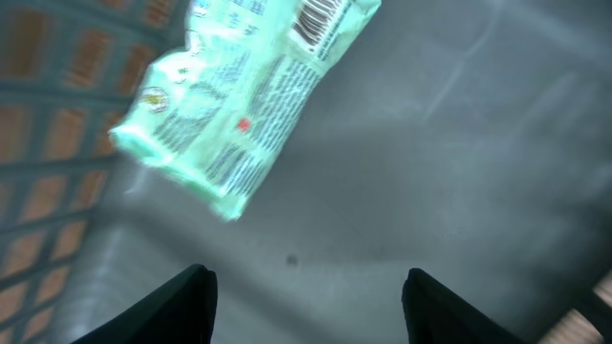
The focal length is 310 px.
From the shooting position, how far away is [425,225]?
163 mm

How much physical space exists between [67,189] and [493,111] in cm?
22.0

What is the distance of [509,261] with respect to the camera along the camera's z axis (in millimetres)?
156

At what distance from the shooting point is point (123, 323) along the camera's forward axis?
60mm

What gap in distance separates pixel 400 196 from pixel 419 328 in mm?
87

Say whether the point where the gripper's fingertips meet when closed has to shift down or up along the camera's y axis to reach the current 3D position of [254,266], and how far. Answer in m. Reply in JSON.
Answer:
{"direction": "down", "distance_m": 0.023}

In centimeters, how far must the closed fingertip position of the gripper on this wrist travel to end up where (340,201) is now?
8.1

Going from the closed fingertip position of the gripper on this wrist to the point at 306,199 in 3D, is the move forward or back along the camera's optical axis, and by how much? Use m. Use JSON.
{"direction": "forward", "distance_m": 0.081}

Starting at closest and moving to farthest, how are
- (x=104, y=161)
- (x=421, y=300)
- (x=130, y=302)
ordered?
(x=421, y=300) → (x=104, y=161) → (x=130, y=302)

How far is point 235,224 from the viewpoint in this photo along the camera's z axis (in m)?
0.19

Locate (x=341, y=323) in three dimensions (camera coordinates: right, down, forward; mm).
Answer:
(21, 89, 183)

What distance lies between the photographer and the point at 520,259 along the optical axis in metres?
0.15

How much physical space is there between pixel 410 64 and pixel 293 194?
92mm

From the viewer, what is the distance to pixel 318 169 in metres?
0.17

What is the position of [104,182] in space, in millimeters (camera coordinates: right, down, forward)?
(-120, 6, 183)

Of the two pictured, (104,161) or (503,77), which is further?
(104,161)

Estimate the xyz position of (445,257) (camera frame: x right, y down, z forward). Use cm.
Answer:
(7.3, 4.5, 16.3)

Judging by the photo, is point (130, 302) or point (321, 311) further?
point (130, 302)

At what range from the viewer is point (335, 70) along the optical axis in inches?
6.37

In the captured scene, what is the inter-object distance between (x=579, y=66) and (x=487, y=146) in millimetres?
49

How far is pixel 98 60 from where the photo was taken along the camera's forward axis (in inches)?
5.53

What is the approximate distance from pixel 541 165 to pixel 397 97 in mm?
75

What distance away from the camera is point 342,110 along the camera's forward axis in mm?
164

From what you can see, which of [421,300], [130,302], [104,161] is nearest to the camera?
[421,300]

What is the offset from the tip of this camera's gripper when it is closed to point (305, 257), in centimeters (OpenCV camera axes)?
(0.0, 1.6, 8.6)

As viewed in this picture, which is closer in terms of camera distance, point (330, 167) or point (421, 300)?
point (421, 300)

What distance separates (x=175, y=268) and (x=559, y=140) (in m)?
0.23
